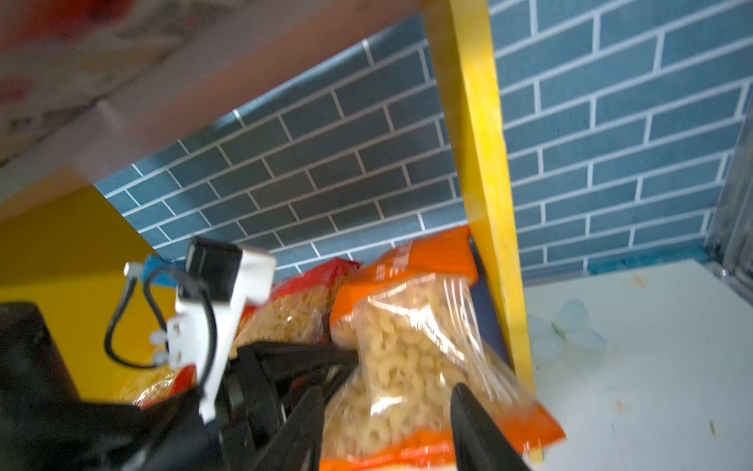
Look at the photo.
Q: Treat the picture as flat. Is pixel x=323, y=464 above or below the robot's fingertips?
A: Below.
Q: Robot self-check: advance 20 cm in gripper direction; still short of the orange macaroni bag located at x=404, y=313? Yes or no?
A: No.
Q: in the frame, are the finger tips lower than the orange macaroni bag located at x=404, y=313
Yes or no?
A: Yes.
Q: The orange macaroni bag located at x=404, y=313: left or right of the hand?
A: Right.
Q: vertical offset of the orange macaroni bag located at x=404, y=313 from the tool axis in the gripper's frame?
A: Down 6.5 cm.
